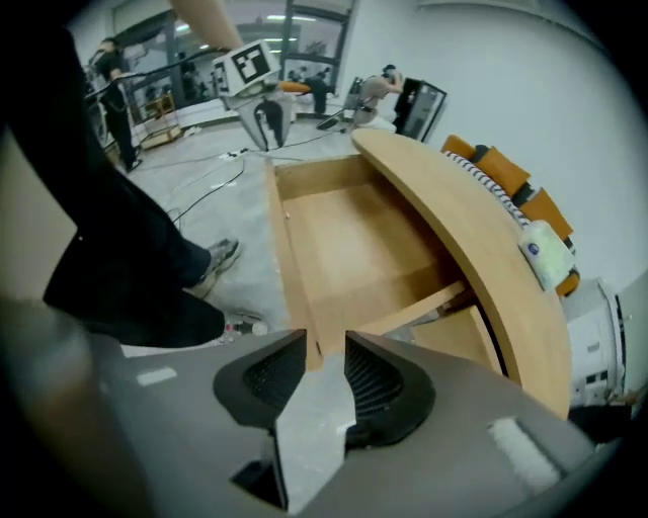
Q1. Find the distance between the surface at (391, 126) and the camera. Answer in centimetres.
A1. 146.0 cm

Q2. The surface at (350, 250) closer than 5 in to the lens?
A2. No

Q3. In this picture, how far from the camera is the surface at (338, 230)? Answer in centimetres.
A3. 27.9 cm

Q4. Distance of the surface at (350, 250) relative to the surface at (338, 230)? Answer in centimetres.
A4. 4.8 cm

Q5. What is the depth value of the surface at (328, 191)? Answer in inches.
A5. 13.4 in

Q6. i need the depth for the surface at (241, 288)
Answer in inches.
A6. 20.1 in

